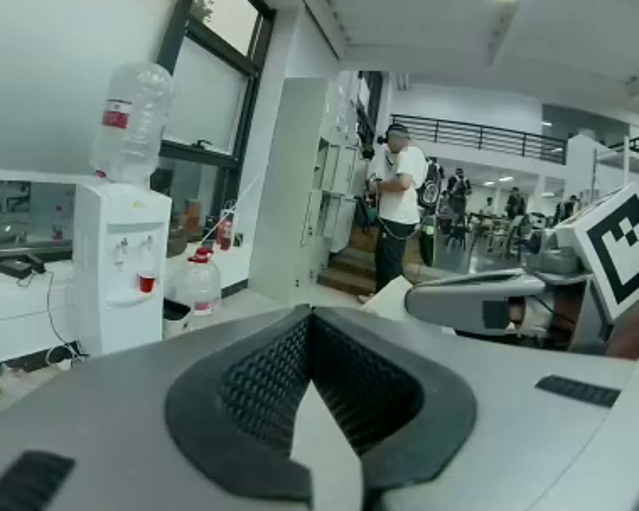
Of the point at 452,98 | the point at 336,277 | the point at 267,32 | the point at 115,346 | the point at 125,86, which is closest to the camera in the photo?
the point at 125,86

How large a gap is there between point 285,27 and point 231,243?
2022 millimetres

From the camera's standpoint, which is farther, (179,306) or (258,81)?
(258,81)

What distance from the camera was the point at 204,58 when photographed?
1345 millimetres

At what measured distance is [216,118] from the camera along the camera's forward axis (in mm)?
1716

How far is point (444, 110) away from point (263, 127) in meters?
5.562

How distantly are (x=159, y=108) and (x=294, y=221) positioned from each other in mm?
1347

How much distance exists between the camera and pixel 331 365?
0.348 ft

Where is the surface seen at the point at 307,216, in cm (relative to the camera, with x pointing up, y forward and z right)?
(30.4, 200.3, -9.3)

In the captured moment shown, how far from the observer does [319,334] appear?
0.358ft

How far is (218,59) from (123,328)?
186.2 cm

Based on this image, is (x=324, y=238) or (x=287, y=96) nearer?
(x=287, y=96)

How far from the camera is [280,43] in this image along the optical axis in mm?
1738

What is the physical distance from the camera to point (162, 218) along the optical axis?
922mm

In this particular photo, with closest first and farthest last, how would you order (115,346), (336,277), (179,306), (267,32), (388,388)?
(388,388), (115,346), (179,306), (267,32), (336,277)

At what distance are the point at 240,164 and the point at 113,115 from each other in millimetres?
1434

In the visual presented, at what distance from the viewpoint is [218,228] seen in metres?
1.914

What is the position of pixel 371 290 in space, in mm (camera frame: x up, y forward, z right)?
(-385, 2756, 553)

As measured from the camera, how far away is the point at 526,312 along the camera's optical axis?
15.3cm

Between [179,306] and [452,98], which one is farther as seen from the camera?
[452,98]

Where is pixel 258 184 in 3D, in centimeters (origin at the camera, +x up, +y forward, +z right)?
(57.8, 201.8, -50.8)

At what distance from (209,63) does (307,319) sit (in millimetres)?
2066

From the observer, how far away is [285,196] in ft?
6.483
